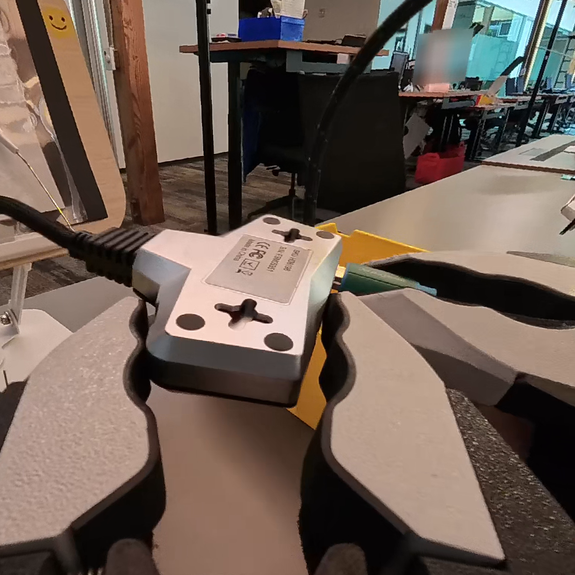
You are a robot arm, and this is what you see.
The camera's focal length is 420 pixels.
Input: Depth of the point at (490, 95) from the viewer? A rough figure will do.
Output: around 197 inches
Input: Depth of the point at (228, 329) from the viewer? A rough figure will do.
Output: around 4 inches
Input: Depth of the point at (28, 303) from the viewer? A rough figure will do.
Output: around 20 inches
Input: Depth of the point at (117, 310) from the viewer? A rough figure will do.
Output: around 4 inches
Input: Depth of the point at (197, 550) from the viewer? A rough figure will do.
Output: around 9 inches
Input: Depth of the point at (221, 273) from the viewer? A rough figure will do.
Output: around 5 inches
